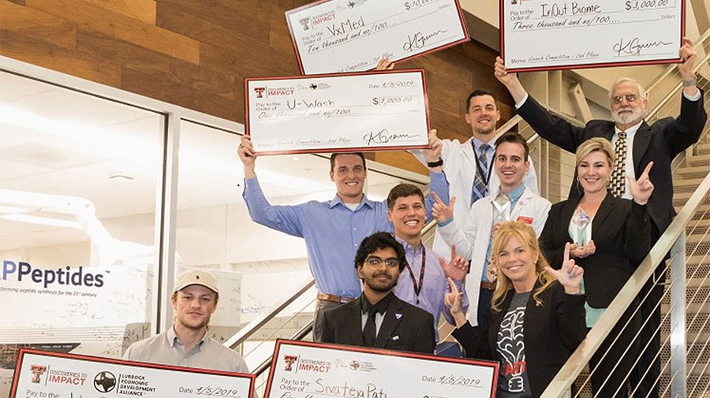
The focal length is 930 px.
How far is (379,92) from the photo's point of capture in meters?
3.99

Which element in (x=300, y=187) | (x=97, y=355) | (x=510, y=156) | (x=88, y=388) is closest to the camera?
(x=88, y=388)

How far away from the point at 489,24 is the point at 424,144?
3744mm

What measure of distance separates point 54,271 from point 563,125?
8.39 ft

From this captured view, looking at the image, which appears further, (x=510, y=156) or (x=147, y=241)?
(x=147, y=241)

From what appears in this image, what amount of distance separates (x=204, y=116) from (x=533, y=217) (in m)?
2.24

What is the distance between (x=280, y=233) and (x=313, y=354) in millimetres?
2936

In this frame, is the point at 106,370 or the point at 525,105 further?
the point at 525,105

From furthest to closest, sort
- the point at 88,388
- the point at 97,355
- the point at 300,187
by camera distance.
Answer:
the point at 300,187 > the point at 97,355 > the point at 88,388

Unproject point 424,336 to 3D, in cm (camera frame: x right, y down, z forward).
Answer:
(25, 50, 341)

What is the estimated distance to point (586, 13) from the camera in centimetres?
412

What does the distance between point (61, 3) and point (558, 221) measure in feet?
8.72

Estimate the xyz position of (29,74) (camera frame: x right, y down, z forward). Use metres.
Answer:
(-1.57, -0.60, 4.48)

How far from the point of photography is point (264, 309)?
5.68m

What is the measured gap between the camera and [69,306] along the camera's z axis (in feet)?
14.9

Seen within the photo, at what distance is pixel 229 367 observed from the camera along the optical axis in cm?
365

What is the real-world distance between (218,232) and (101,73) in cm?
120

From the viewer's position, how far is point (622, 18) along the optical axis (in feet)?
13.3

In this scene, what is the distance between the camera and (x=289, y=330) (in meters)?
5.86

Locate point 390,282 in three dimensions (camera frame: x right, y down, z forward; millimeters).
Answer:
(135, 315, 3496)

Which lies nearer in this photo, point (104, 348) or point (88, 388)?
point (88, 388)

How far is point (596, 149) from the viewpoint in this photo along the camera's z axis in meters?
3.67

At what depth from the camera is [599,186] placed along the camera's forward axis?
366cm
